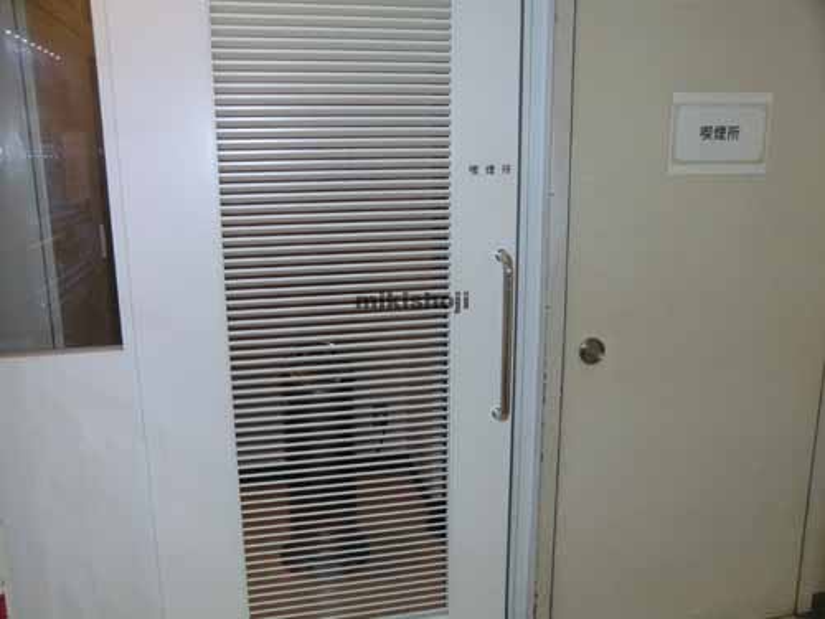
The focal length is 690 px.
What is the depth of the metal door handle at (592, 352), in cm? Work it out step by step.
Endpoints: (591, 336), (591, 365)
True size ≈ 7.8 cm
Apparent size = 365 − 336 = 29 px
Depth = focal length × true size ÷ apparent size = 690 × 7.8 ÷ 29 = 185.6 cm
